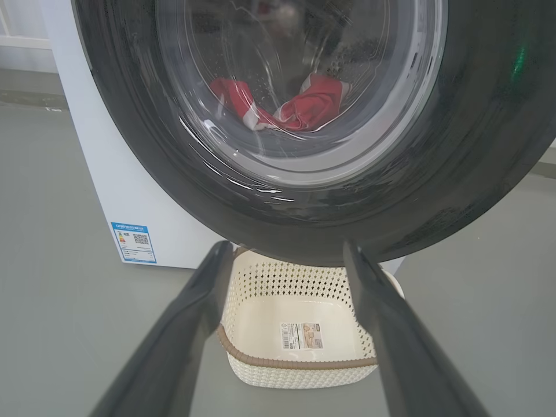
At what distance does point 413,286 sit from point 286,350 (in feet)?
1.276

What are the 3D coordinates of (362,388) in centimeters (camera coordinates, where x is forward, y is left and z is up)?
(49.1, -15.4, -32.8)

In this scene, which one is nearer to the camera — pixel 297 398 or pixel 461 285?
pixel 297 398

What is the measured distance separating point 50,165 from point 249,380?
2.797ft

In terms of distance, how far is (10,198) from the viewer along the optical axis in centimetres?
72.0

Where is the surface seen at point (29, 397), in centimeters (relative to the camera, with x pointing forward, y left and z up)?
(40.8, 37.7, -28.5)

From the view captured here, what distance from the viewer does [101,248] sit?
64.4 cm

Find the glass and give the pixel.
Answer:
(306, 110)

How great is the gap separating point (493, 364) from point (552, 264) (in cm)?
56.2

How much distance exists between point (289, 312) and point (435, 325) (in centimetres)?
34.3

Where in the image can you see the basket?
[293,365]

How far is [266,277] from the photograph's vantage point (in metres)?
0.585

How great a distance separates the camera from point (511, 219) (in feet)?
3.466

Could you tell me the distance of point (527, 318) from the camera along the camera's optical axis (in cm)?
67.7

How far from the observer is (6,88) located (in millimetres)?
1017

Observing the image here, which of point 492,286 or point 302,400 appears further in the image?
point 492,286

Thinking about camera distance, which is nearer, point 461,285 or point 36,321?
point 36,321

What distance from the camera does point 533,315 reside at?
2.261 ft

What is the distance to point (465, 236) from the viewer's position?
0.897 m
